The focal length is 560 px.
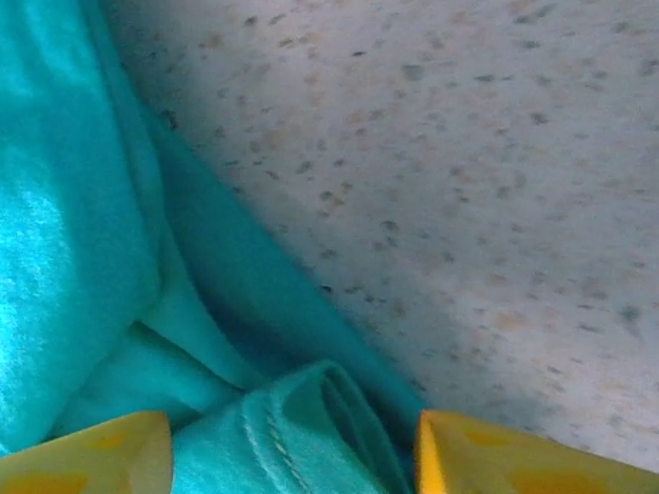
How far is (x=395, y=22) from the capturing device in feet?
0.37

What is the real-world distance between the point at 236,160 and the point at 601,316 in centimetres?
8.8

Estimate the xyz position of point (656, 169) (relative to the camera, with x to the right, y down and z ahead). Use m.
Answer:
(0.067, -0.016, 0.120)

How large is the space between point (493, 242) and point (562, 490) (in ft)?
0.20

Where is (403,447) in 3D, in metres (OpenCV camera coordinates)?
(0.016, 0.044, 0.125)

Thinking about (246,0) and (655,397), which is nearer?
(246,0)

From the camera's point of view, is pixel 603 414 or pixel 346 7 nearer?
pixel 346 7

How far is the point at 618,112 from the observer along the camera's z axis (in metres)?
0.12

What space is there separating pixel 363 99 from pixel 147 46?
4.7 cm

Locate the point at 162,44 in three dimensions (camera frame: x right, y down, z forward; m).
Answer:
(-0.036, -0.043, 0.115)

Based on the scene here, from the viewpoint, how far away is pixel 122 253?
0.10 meters

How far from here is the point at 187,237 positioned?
117 millimetres

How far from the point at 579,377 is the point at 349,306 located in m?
0.06

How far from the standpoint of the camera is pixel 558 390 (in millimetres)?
133

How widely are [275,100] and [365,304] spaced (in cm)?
5.0

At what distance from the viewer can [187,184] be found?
0.380 ft

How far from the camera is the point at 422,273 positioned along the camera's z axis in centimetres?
12.7

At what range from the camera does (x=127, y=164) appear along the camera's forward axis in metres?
0.10

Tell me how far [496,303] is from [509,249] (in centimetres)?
1.3

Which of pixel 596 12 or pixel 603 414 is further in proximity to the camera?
pixel 603 414

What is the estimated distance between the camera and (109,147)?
0.10 meters
